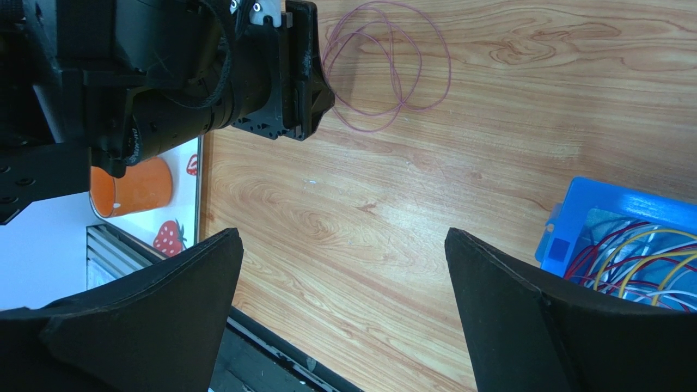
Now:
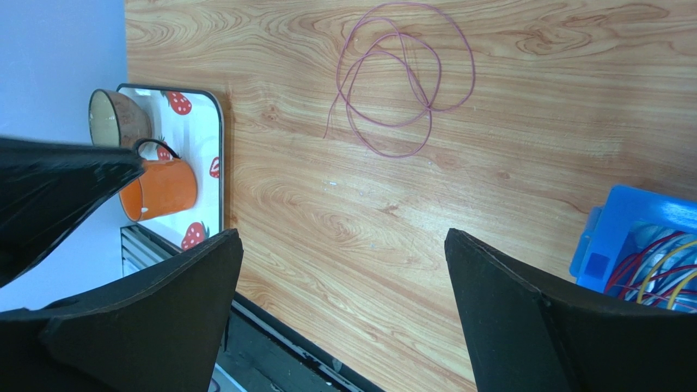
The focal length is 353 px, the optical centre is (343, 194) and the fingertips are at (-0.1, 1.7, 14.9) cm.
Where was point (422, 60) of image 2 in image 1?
[402, 65]
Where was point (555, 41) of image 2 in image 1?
[524, 52]
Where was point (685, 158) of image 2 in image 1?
[634, 161]
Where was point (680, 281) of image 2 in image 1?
[628, 272]
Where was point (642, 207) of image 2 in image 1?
[599, 196]
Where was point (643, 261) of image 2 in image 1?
[599, 255]
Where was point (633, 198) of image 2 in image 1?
[591, 188]
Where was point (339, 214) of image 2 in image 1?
[318, 212]
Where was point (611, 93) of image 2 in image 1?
[572, 101]
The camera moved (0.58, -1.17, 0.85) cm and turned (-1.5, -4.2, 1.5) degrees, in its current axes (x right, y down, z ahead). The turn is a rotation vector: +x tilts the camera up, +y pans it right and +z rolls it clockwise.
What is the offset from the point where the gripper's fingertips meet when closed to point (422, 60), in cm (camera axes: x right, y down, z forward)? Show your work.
In image 1: (402, 65)
Lens distortion: small
With the camera's turn undone = (402, 65) rotated by (1.5, 4.2, -1.5) degrees = (426, 51)
Shift in y = 51 − 60 = -9 px, too small to triangulate
Depth by eye ≈ 30.4 cm
Right of the camera ≈ 6.9 cm
Down from the camera ≈ -11.7 cm
Offset = (right, down, depth) − fingertips = (6.9, -11.7, 30.4) − (-0.1, 1.7, 14.9) = (7.0, -13.4, 15.5) cm
Between the fingers? no
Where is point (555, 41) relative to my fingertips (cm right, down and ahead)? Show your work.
In image 1: (524, 52)
Lens distortion: small
With the camera's turn undone = (524, 52) rotated by (1.5, 4.2, -1.5) degrees = (556, 30)
Shift in y = 30 − 41 = -11 px
Pixels from centre = 30 − 194 = -164 px
Depth = (focal length × move down − pixels from centre × move ahead) ÷ shift = (353 × (-1.17) − (-164) × 0.85) ÷ (-11) = (-413.01 − (-139.4)) ÷ (-11) = -273.61 ÷ (-11) = 24.9 cm
Right of the camera ≈ 15.2 cm
Down from the camera ≈ -11.0 cm
Offset = (right, down, depth) − fingertips = (15.2, -11.0, 24.9) − (-0.1, 1.7, 14.9) = (15.3, -12.7, 10.0) cm
Between the fingers? no
